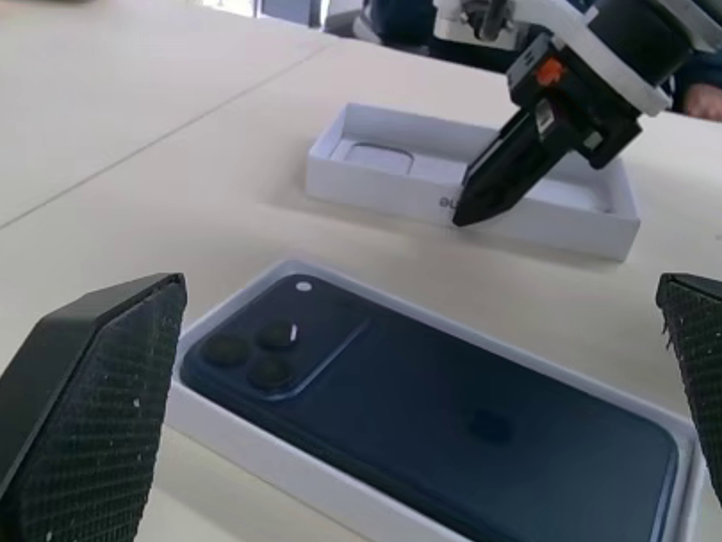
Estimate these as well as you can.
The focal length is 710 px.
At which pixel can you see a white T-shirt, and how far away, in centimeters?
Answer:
can't see any white T-shirt
